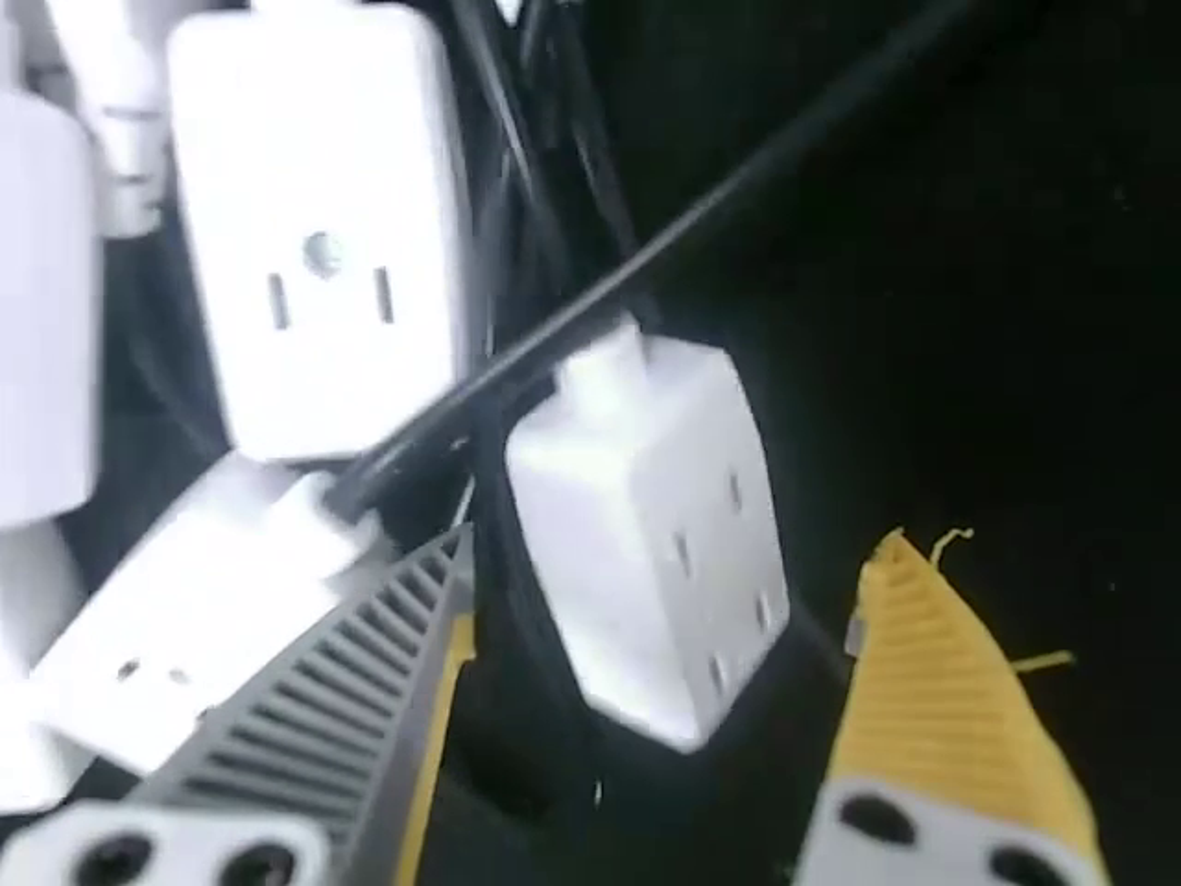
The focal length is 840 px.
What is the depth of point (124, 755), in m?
0.12
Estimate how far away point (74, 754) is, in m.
0.12
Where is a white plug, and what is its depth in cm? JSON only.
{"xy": [637, 469], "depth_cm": 10.0}
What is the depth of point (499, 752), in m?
0.15
